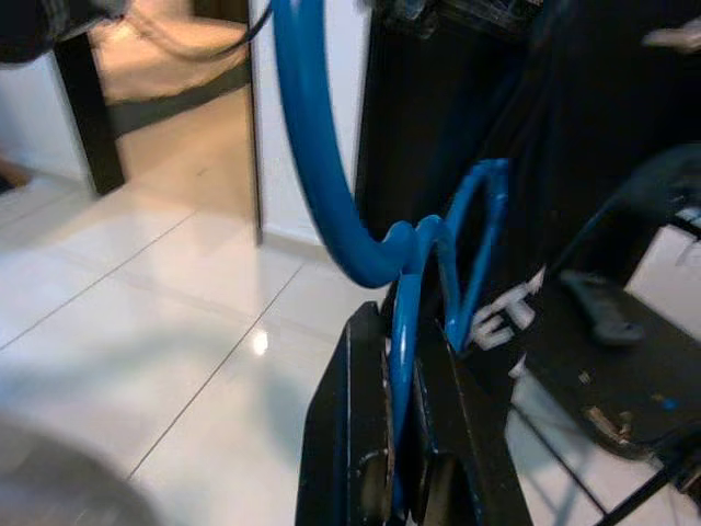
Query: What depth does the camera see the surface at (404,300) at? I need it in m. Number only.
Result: 0.082
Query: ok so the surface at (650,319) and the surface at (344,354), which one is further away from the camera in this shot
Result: surface at (650,319)
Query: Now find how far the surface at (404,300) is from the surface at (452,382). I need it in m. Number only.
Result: 0.017
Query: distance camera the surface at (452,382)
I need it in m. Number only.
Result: 0.074
